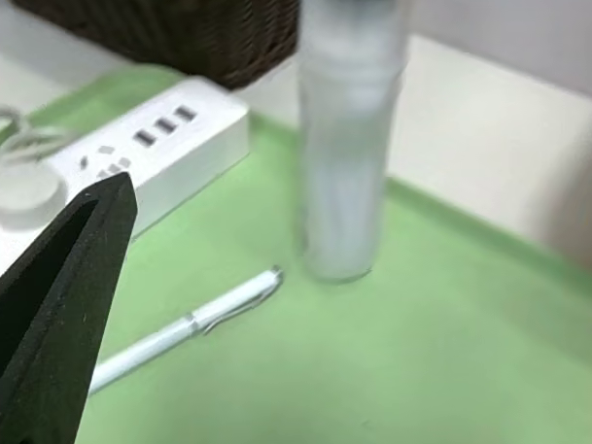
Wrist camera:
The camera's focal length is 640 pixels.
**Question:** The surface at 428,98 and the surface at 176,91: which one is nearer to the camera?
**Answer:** surface at 176,91

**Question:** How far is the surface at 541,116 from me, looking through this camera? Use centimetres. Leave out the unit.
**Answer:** 41.1

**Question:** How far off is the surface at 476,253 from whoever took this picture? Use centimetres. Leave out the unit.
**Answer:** 31.6

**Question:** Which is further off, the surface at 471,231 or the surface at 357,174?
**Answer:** surface at 471,231

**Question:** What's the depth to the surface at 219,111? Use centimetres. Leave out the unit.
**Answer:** 34.8

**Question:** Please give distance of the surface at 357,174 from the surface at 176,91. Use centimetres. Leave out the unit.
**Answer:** 14.9

